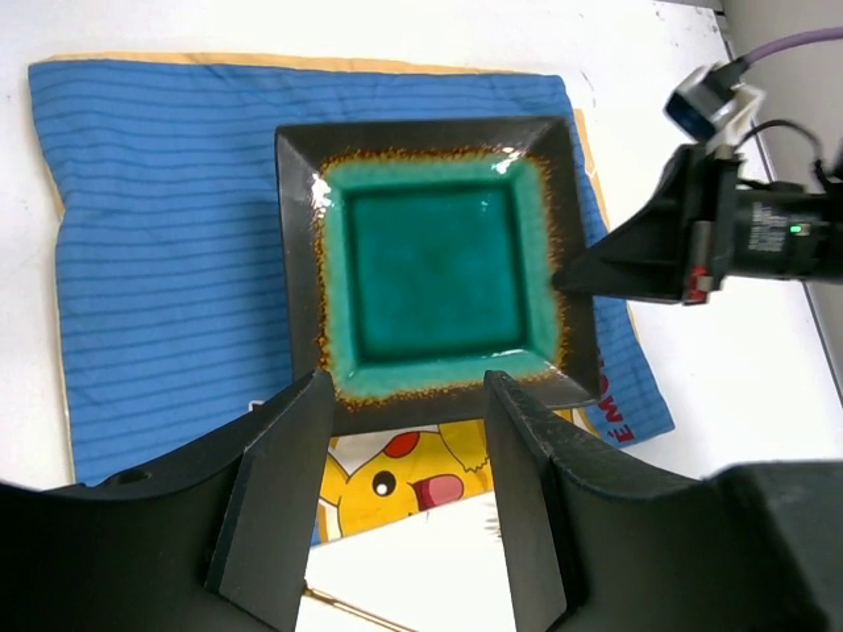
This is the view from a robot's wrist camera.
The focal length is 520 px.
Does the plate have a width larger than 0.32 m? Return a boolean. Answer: False
